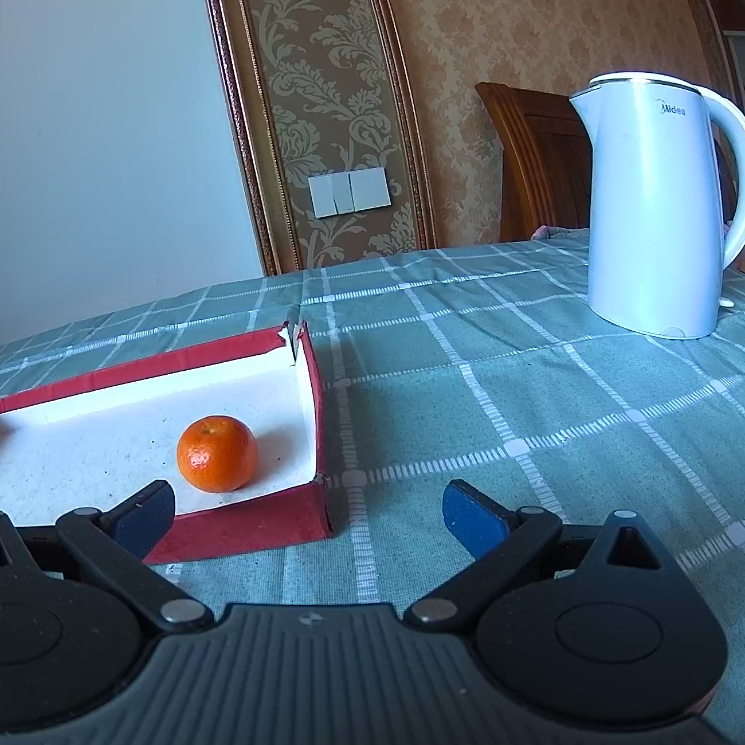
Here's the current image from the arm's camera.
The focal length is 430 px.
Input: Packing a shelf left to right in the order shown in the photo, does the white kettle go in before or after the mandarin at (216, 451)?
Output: after
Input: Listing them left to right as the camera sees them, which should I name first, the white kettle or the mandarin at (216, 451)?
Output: the mandarin
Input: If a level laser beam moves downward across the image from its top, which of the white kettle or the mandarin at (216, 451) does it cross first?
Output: the white kettle
